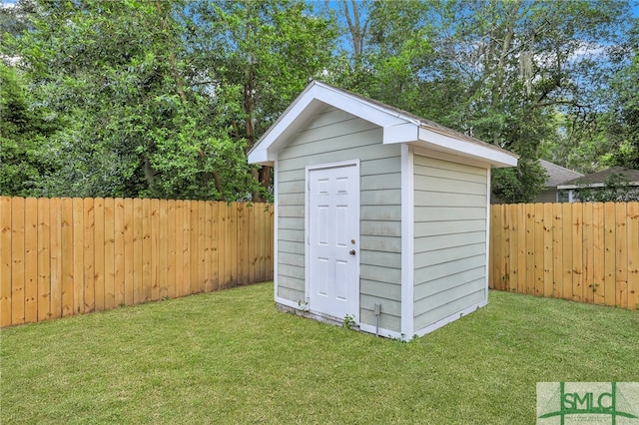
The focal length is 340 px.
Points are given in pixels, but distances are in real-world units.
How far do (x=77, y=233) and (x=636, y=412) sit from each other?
225 inches

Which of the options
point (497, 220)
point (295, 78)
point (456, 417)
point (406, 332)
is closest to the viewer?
point (456, 417)

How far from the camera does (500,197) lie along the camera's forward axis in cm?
1130

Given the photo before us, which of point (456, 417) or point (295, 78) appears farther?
point (295, 78)

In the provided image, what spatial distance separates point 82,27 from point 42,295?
438 cm

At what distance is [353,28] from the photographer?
12406mm

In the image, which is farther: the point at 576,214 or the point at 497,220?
the point at 497,220

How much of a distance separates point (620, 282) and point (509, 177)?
608cm

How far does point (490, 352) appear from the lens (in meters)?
3.15

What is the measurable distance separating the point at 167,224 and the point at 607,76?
475 inches

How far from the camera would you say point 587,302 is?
4.89 m

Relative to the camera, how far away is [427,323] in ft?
12.0

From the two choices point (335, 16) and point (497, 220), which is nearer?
point (497, 220)

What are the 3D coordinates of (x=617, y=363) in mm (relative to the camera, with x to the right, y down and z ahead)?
(2560, 1299, 2887)

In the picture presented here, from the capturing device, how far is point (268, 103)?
26.4ft

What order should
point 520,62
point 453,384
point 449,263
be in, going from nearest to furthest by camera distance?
point 453,384 → point 449,263 → point 520,62

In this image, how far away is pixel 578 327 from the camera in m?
3.81

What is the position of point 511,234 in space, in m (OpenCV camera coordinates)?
(3.26, 0.38, 5.70)

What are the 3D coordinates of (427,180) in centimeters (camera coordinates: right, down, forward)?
(119, -36, 368)

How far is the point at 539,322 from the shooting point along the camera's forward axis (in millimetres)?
3998

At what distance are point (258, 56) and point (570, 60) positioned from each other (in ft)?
30.8

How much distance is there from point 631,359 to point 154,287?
5.67m

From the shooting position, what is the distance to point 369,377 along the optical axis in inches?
107
